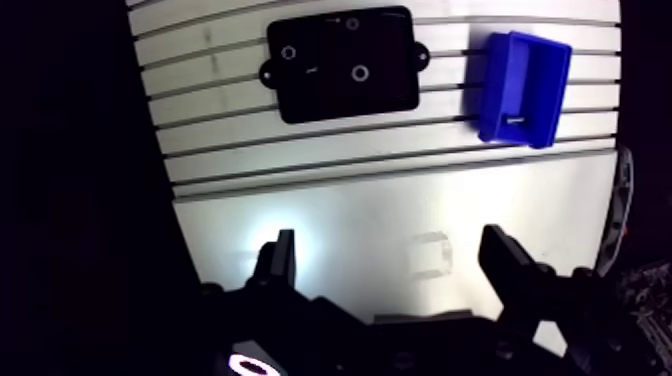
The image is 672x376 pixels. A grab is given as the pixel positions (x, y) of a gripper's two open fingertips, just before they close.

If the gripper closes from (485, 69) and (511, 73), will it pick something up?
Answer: Yes

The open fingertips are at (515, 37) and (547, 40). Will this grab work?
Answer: No

